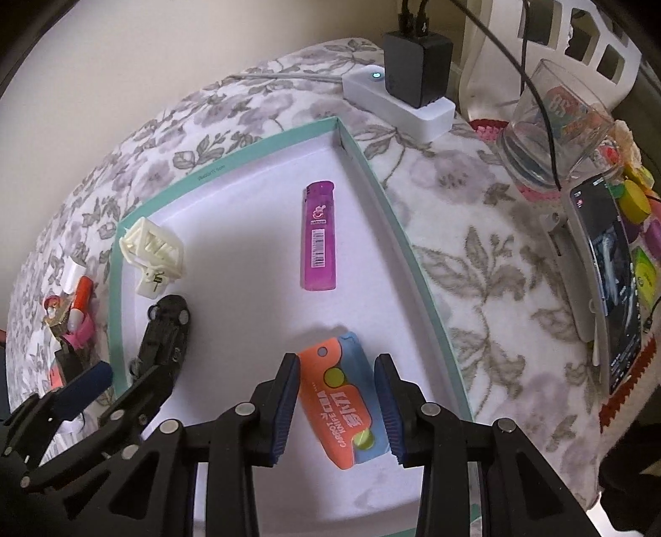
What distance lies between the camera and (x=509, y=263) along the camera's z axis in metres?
0.150

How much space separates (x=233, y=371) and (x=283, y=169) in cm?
16.2

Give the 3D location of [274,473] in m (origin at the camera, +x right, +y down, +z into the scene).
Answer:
(-0.037, 0.128, 0.123)

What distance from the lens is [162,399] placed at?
0.381ft

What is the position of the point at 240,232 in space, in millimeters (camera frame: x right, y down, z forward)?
(-69, -28, 189)

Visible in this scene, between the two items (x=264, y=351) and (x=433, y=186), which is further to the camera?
(x=433, y=186)

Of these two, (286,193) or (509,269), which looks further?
(286,193)

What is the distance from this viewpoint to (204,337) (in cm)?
16.3

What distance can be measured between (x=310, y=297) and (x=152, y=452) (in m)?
0.126

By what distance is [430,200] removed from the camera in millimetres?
177

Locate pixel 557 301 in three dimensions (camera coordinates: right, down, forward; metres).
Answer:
(0.166, 0.019, 0.134)

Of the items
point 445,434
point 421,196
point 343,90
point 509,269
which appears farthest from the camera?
point 343,90

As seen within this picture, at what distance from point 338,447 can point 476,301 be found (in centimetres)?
12.0

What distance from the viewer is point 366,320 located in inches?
5.96

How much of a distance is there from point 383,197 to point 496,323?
0.352 ft

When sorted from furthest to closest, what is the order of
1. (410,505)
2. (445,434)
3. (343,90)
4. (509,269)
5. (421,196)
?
(343,90), (421,196), (509,269), (410,505), (445,434)

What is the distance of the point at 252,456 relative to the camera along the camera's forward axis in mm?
58

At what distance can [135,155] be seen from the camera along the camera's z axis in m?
0.285

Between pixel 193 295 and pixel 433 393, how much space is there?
0.179 m

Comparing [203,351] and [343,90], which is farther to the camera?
[343,90]

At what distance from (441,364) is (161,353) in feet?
0.568

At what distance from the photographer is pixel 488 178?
0.584 ft

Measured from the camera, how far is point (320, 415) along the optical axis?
0.115 meters
